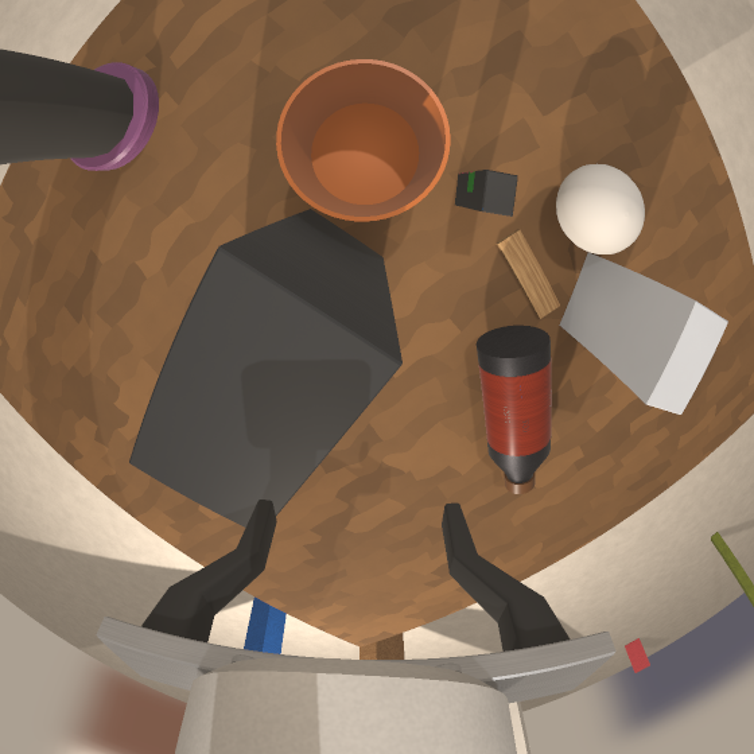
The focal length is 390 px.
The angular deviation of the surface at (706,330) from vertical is 90°.
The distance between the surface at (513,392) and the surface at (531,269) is 9.7 cm.
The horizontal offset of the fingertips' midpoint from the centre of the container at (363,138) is 11.1 cm.
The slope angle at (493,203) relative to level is 0°.
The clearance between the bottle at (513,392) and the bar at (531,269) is 1.2 cm.
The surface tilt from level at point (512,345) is 90°.
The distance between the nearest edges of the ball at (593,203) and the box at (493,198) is 4.9 cm.
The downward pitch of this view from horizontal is 62°.
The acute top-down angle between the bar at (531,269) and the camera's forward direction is 35°.
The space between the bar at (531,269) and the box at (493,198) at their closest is 3.0 cm.
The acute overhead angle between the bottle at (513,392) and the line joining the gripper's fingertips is 76°.
